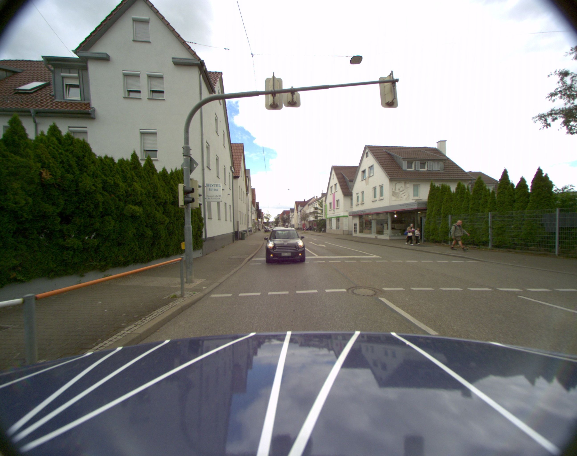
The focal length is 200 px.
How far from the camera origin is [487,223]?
11.6 m

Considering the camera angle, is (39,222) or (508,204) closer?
(39,222)

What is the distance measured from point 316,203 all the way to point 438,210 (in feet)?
160

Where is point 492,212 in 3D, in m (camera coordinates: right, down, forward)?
(11.45, -1.02, 11.45)

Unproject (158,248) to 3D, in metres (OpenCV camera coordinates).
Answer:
(-4.71, 0.65, 7.27)

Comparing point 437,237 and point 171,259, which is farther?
point 437,237

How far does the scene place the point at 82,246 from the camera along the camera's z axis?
16.1 ft

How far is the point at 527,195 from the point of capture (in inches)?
404

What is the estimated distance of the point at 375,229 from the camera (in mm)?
24143

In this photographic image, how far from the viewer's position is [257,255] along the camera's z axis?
1236 centimetres

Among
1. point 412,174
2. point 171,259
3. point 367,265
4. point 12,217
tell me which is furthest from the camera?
point 412,174

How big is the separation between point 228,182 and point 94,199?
12963mm

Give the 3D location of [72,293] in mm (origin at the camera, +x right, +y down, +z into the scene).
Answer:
(-5317, 1550, 4964)

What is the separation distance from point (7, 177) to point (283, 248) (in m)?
7.01

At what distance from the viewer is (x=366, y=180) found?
25.7m

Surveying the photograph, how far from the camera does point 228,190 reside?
17.7m

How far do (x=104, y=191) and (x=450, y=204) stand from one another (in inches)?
719

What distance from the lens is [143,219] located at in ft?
21.3

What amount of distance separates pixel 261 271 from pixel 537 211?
43.7 feet

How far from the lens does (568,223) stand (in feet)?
28.7

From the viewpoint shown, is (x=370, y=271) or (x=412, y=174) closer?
(x=370, y=271)

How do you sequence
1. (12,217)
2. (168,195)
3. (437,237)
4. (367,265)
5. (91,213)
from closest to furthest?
(12,217)
(91,213)
(168,195)
(367,265)
(437,237)

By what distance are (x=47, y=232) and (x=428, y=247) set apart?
18323 mm
